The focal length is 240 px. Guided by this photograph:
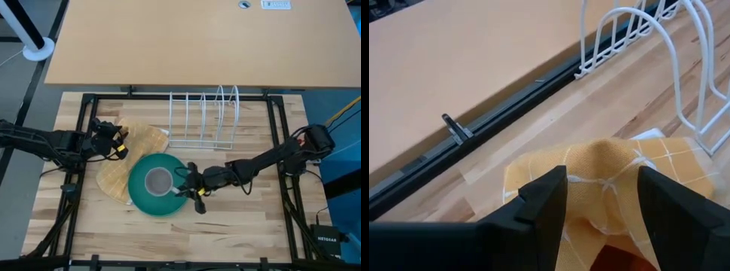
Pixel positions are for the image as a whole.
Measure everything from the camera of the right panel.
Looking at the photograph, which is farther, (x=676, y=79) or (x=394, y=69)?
(x=394, y=69)

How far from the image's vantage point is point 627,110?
0.36 m

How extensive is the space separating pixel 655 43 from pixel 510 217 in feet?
1.62

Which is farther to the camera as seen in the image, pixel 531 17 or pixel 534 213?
pixel 531 17

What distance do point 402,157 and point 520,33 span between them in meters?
0.38

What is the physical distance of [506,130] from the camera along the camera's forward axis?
0.40 m

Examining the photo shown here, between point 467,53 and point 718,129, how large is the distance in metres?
0.54

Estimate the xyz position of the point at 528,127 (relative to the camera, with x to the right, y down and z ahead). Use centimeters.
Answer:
(-3.2, -1.3, 38.9)

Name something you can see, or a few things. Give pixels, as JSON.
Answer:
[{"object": "cloth", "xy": [604, 162]}]

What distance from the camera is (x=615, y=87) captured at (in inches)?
15.87

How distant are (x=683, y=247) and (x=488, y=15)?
31.01 inches

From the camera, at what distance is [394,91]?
0.55 m

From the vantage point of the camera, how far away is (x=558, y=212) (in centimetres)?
8.6

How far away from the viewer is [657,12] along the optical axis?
0.47 m

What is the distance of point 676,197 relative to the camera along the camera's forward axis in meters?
0.07

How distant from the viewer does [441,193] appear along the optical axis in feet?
1.13

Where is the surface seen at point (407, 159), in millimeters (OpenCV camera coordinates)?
(-230, 39, 420)
